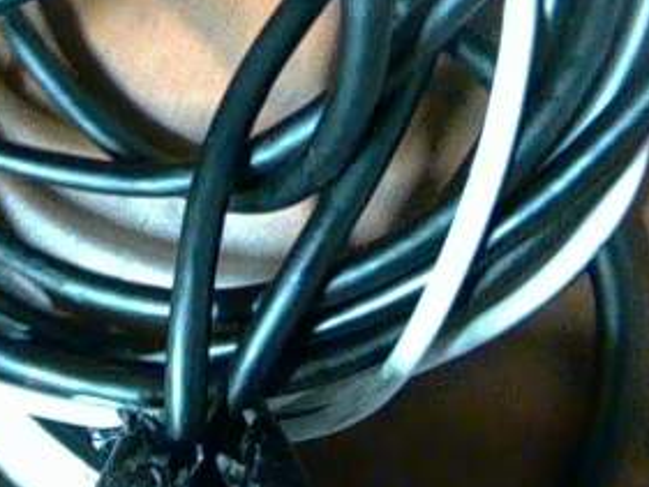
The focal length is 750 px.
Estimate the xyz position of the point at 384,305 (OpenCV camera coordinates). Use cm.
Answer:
(0.6, 0.7, 8.9)

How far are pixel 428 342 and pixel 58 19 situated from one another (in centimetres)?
6.9

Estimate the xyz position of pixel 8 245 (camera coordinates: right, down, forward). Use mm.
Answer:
(-43, 0, 97)

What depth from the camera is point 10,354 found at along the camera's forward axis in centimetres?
9.6

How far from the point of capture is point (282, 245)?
97 mm

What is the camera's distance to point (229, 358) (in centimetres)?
8.9

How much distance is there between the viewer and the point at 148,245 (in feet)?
0.337

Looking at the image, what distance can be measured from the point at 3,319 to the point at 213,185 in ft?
0.134

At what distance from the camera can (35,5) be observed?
0.105 meters

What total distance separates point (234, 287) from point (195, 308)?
1.8 cm

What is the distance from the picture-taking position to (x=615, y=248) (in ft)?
0.300

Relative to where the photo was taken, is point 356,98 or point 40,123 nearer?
point 356,98

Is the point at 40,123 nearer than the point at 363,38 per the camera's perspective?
No

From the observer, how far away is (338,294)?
3.50 inches

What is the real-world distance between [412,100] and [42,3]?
60 mm

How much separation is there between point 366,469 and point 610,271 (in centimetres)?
3.8

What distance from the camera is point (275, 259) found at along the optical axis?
97 millimetres

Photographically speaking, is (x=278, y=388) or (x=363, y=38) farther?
(x=278, y=388)

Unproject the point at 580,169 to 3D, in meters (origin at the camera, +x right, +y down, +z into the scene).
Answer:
(0.025, -0.008, 0.081)

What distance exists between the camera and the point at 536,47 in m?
0.080

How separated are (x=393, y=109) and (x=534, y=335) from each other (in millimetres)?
34
